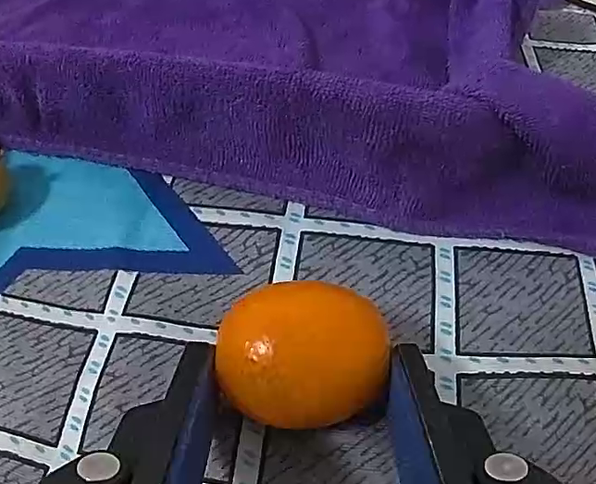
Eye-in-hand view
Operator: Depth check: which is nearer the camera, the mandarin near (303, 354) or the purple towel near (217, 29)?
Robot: The mandarin is closer.
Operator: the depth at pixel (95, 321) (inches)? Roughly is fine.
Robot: I'd say 6in.
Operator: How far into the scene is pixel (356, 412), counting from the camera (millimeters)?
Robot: I'd estimate 111mm.
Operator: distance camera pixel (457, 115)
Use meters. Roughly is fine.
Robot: Estimated at 0.14m.
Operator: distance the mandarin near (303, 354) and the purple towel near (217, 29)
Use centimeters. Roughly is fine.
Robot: roughly 16cm
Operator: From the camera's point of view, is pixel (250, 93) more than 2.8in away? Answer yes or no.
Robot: Yes
